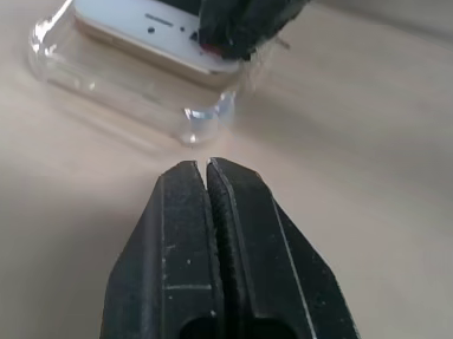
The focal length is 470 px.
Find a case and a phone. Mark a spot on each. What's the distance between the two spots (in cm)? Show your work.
Case: pixel (191, 110), depth ≈ 11.7 cm
Phone: pixel (138, 4), depth ≈ 12.8 cm
Offset across the image ≈ 3.3 cm
Depth offset = 12.8 − 11.7 = 1.1 cm
Total distance = √(offset across the image² + depth offset²) = √(3.3² + 1.1²) = 3.5 cm
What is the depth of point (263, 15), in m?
0.103
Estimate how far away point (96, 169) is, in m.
0.112
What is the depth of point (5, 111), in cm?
11.9
